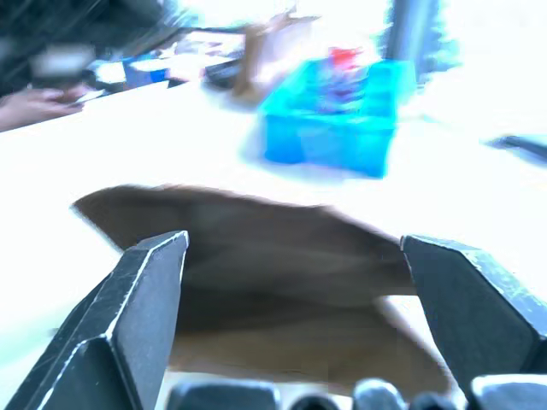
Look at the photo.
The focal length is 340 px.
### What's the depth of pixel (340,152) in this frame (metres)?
0.416 metres

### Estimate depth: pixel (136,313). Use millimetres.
65 millimetres

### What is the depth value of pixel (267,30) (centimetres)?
56.9 centimetres

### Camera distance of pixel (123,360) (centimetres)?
6.0 centimetres

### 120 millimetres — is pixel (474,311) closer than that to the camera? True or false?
True

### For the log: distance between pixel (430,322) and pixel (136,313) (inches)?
2.9 inches

